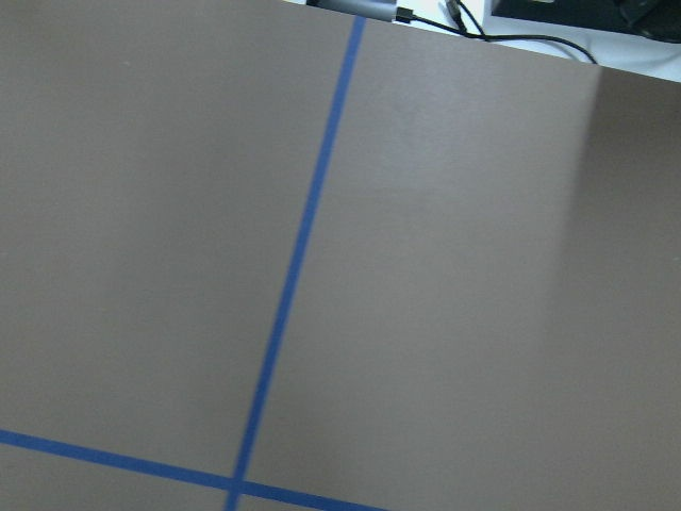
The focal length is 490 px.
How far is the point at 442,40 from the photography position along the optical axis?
423mm

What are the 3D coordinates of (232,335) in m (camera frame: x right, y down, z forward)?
(-0.086, 0.065, 0.390)

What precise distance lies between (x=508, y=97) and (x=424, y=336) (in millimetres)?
215

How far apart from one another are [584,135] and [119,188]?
1.277ft

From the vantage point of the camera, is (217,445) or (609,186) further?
(609,186)

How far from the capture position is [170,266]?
1.292 feet

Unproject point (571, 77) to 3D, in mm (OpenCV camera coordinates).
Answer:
(200, -152, 423)

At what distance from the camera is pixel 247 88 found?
41.2 cm

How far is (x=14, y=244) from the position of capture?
1.284ft

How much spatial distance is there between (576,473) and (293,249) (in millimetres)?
286

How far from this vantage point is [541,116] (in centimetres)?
41.6

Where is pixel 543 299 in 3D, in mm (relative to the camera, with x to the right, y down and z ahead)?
(165, 37, 399)

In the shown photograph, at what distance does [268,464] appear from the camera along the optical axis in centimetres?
38.1

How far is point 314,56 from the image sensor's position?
417 millimetres

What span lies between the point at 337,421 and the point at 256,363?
0.078 m

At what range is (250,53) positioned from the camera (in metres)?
0.416

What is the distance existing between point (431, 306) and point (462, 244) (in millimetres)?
57

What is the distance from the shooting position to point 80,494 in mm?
376

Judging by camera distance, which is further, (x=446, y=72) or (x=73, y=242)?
(x=446, y=72)

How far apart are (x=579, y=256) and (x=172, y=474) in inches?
14.46

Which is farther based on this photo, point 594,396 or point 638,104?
point 638,104
